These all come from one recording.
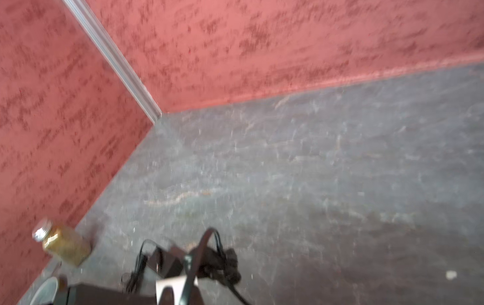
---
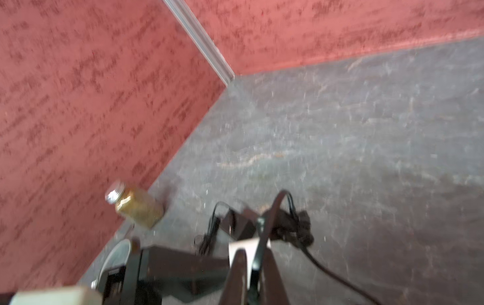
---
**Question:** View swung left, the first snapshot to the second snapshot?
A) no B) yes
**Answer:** B) yes

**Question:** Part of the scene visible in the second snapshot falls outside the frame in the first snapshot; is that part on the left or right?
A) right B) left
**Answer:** B) left

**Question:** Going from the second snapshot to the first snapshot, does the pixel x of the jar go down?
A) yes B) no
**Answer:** A) yes

